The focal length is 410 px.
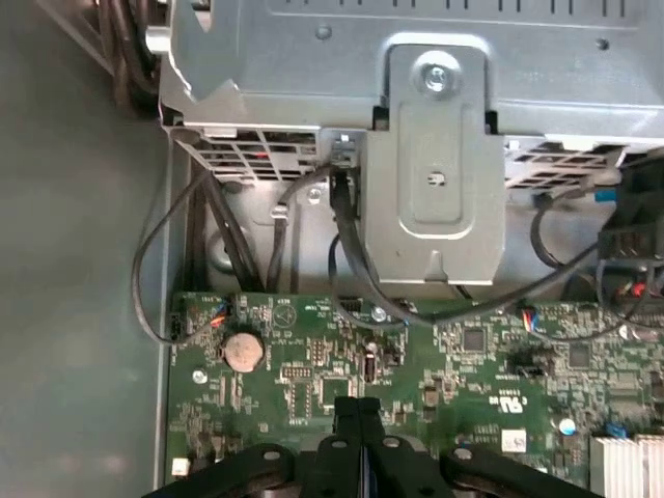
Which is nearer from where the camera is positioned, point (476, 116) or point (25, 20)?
point (25, 20)

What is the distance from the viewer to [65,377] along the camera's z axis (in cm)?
13.4

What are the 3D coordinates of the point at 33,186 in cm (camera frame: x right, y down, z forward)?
(-8.4, -1.9, 11.6)

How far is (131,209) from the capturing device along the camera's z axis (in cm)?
17.7

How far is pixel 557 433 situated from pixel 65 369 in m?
0.233

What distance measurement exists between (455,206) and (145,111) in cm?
13.5

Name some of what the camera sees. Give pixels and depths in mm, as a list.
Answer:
- grey metal drive cage [436, 156]: 142 mm
- coin battery [241, 352]: 212 mm

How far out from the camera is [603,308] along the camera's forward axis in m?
0.220

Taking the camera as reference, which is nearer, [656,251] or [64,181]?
[64,181]

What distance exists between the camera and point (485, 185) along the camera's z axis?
14.2 centimetres

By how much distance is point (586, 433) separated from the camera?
8.63 inches

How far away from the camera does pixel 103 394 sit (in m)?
0.158

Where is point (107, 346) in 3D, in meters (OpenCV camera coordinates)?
(-0.087, 0.036, 0.160)

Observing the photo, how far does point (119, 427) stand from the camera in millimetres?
171

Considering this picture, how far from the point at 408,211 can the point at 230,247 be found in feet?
0.397

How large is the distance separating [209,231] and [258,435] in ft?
0.377

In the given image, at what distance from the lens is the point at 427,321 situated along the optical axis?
20.2cm
